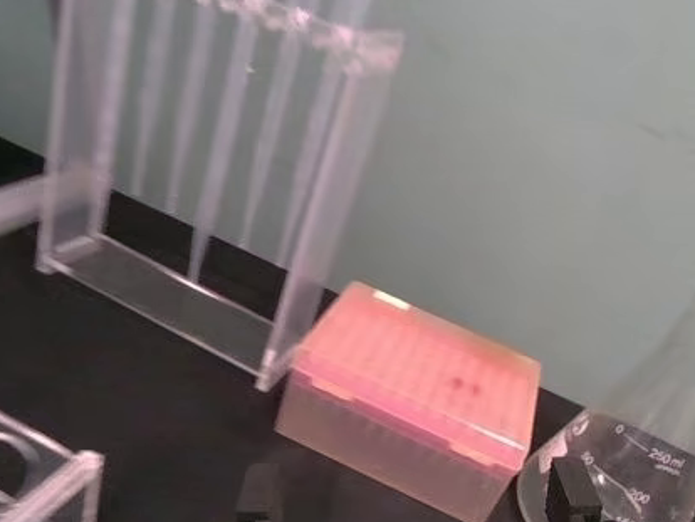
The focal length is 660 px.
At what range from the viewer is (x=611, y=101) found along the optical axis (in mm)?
622

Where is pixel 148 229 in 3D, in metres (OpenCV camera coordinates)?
(-0.135, -0.022, 0.454)

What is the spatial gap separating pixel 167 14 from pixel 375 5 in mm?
388

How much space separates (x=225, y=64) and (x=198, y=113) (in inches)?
3.10

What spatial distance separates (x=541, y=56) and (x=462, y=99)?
0.087 metres

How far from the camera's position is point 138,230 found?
1.471ft

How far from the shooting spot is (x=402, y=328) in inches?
13.74

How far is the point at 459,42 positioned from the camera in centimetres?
64.9

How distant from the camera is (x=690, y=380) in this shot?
277 mm

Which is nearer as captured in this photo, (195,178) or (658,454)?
(658,454)

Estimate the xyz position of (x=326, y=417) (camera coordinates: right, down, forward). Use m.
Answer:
(-0.010, 0.075, 0.314)

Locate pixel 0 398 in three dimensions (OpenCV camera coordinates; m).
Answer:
(-0.154, 0.062, 0.296)

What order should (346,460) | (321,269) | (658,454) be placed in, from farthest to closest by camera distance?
1. (321,269)
2. (346,460)
3. (658,454)

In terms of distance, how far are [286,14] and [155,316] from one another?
18.2cm

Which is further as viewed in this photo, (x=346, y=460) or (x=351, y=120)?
(x=346, y=460)

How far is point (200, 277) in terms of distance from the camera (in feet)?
1.404

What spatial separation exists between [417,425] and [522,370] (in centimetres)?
8.1

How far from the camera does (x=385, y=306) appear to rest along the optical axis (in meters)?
0.362

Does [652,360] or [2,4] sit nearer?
[652,360]

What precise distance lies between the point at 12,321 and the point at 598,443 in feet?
0.967

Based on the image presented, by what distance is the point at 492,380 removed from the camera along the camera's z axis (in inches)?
13.08

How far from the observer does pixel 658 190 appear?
638 mm

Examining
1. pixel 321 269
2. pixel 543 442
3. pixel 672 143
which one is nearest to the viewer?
pixel 321 269
